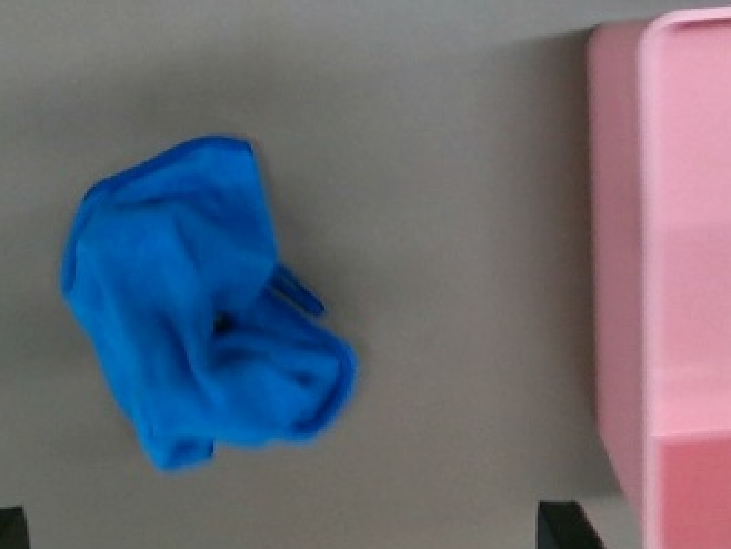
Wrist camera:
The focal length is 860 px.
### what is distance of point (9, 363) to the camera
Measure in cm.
44.1 centimetres

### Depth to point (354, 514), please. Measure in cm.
47.6 centimetres

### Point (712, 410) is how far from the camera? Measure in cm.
46.2 centimetres

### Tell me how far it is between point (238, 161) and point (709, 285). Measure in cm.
24.3 centimetres

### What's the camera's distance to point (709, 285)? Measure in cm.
43.8 centimetres

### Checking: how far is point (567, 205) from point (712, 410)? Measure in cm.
13.9 centimetres

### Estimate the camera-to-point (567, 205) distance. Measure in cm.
42.3 centimetres

